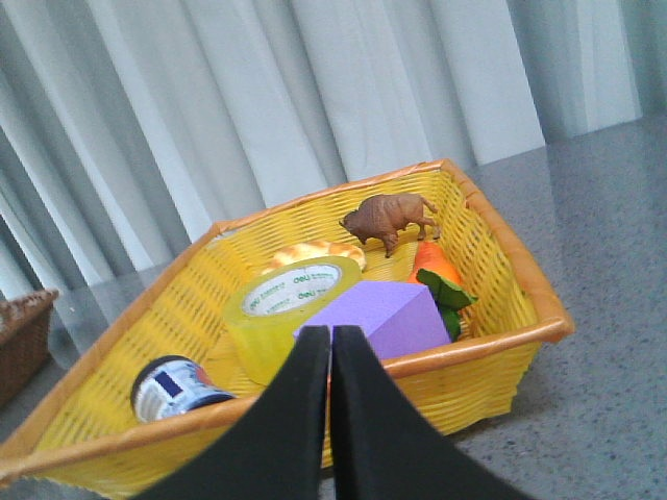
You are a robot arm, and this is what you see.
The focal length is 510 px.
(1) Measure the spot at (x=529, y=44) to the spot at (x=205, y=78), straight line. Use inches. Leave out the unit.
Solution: 17.3
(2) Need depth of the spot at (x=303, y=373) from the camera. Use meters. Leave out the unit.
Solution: 0.091
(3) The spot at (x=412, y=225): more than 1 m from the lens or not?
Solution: No
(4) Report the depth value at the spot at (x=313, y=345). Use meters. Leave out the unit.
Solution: 0.102
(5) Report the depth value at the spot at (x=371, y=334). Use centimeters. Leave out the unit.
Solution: 24.4
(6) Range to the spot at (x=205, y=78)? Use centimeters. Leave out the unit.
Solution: 71.4
